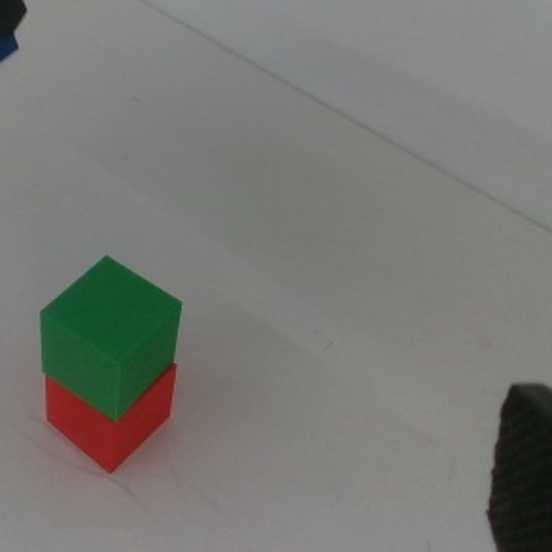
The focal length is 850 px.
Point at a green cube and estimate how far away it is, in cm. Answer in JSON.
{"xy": [110, 322], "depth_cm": 41.4}
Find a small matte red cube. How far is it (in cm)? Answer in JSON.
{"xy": [106, 439], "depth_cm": 46.0}
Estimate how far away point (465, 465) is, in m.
0.51
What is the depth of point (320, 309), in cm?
56.9
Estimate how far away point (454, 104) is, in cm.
66.4
